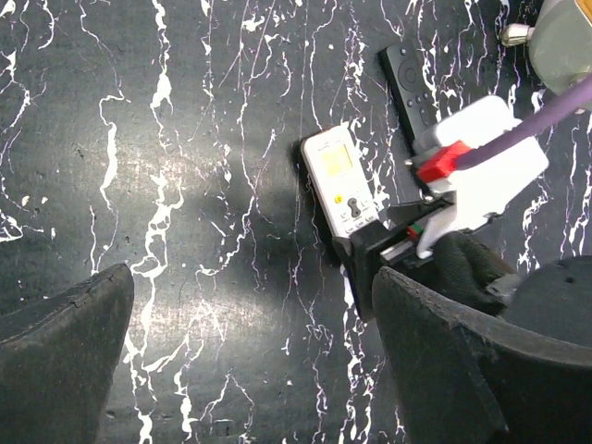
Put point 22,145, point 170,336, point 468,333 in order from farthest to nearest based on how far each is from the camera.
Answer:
point 170,336
point 22,145
point 468,333

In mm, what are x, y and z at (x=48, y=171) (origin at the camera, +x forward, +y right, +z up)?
(264, -173, 35)

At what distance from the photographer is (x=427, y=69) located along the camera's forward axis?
445 mm

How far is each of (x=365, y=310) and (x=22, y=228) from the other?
0.252m

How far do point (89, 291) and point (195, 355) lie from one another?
0.764ft

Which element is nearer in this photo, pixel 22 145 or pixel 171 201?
pixel 22 145

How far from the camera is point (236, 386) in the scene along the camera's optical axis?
0.342m

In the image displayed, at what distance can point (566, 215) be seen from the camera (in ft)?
1.926

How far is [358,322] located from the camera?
40.8cm

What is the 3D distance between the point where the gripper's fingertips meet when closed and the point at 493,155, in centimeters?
12.1

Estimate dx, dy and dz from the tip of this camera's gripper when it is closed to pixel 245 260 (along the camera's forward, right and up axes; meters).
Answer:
(0.195, -0.027, -0.014)

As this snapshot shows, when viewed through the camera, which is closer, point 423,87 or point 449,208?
point 449,208

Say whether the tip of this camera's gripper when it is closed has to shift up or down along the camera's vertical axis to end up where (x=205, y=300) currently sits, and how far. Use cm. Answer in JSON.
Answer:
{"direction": "down", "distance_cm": 4.6}

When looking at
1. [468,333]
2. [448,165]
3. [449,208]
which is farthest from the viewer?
[449,208]

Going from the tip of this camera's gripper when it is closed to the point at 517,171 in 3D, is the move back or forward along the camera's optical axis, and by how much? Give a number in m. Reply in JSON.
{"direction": "forward", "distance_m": 0.048}

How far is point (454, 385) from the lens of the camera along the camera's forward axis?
0.092m

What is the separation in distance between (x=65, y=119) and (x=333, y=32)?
0.824ft

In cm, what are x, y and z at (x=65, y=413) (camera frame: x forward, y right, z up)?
(9.3, -5.7, -4.7)

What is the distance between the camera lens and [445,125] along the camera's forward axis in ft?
0.631

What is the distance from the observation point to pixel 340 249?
35.2 cm

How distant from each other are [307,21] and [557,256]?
1.530 feet

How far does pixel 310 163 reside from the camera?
13.77 inches

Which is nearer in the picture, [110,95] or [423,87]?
[110,95]

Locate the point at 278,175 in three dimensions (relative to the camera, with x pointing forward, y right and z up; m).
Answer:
(0.357, -0.016, 0.041)

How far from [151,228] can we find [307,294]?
6.16 inches

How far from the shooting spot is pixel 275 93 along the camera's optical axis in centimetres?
35.2

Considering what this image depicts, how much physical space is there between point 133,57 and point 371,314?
26.4 cm
